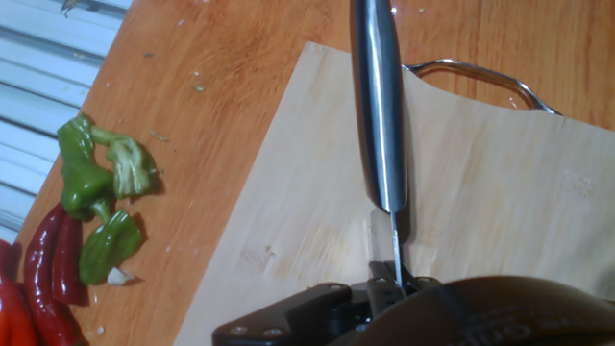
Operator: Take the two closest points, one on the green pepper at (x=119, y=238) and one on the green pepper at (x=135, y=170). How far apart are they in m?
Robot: Around 0.009 m.
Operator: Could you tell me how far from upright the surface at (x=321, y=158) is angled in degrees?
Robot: Around 86°.
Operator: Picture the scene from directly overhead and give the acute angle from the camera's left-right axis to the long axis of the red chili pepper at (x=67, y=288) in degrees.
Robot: Around 81°.
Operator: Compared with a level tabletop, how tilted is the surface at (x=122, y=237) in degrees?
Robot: Around 52°.
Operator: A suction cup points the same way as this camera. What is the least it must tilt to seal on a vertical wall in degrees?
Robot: Around 73°.
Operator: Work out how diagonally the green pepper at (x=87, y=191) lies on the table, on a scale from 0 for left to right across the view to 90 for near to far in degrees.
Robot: Around 67°.
